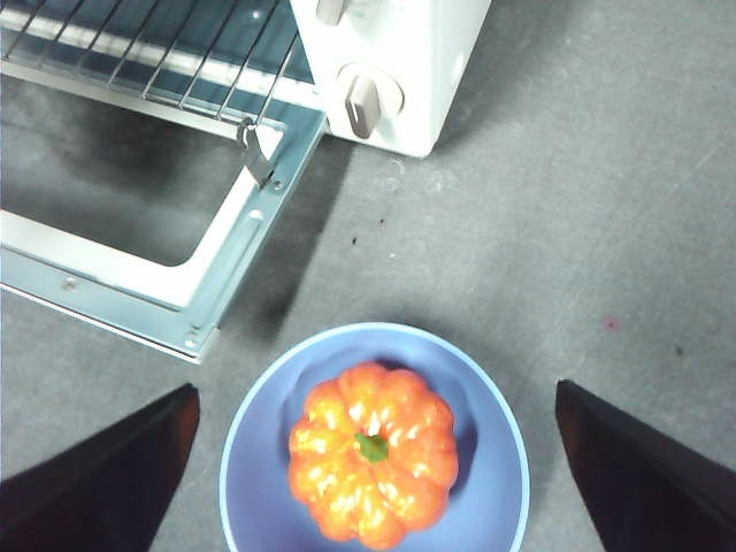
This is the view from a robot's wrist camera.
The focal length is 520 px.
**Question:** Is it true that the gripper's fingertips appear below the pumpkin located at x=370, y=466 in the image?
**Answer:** no

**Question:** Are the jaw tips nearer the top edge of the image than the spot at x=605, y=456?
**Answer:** yes

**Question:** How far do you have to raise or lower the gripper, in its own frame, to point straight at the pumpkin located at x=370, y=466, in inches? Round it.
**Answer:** 3 inches down

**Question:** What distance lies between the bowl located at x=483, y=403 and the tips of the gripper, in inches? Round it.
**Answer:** 5 inches

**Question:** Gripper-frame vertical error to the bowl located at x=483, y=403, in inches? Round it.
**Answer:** 3 inches down

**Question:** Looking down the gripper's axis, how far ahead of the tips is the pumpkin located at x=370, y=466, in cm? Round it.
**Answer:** 8 centimeters

